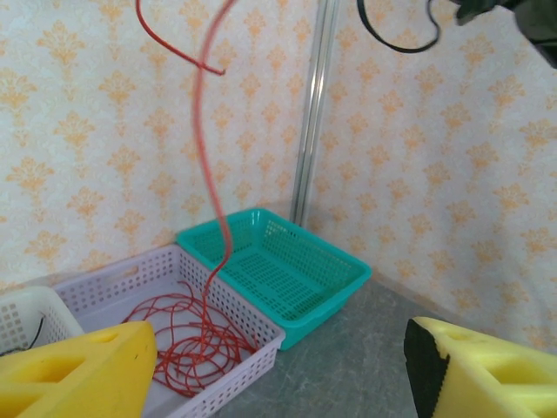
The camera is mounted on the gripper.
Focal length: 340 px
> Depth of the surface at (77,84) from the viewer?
The depth is 50.5 centimetres.
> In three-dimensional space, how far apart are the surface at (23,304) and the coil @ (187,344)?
About 26.6 centimetres.
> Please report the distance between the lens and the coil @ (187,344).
I'd say 59.8 centimetres.
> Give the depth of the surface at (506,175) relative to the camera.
Close to 64.0 centimetres.
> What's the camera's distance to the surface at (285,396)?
Looks like 53.6 centimetres.
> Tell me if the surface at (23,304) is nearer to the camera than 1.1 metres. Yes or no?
yes
